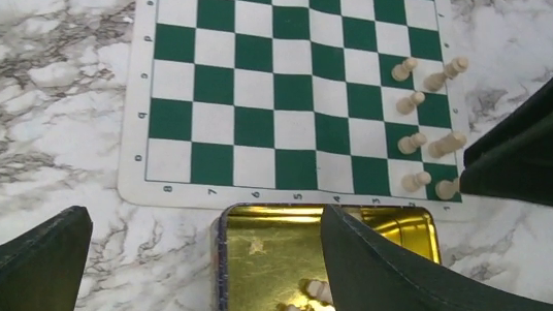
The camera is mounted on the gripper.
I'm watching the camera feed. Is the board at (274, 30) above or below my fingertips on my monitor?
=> above
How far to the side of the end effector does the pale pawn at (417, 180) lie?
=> 179 millimeters right
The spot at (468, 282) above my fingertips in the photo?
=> no
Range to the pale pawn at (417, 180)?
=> 397 millimeters
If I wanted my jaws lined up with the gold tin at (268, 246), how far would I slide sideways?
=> 43 millimeters right
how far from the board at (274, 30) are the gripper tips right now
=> 321 millimeters
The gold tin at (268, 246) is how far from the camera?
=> 369 millimeters
